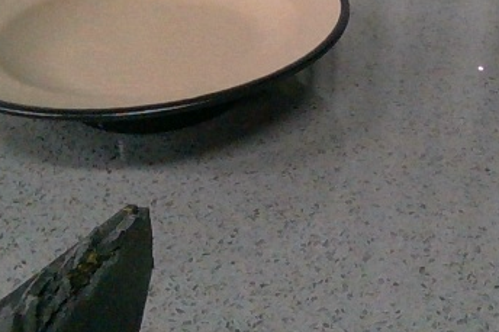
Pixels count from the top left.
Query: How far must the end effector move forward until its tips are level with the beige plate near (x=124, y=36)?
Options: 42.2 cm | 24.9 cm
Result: 24.9 cm
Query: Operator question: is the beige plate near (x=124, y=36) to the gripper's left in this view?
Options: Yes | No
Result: Yes
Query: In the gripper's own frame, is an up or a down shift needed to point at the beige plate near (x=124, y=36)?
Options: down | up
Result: down
